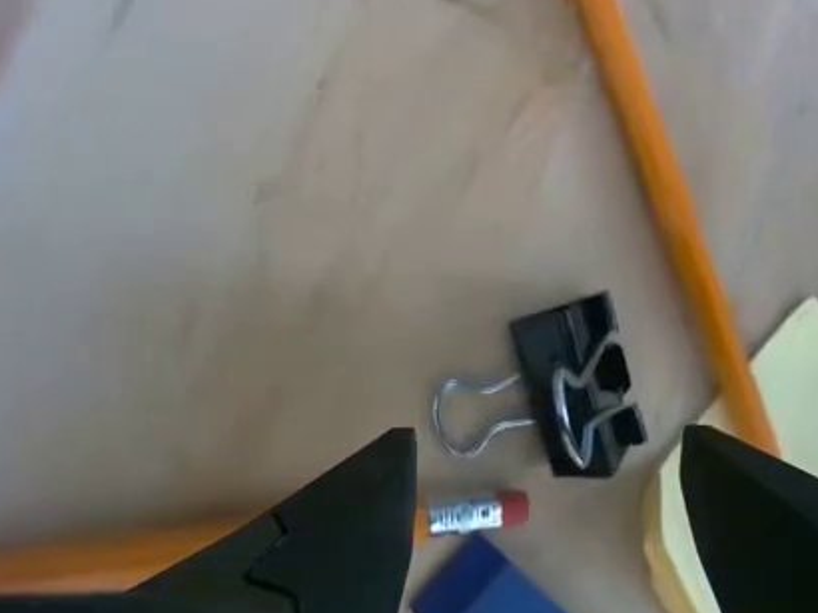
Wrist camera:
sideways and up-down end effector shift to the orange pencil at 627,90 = 1.5 cm to the right / 5.9 cm up
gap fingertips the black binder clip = 2.4 cm
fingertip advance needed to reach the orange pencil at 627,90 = 4.7 cm
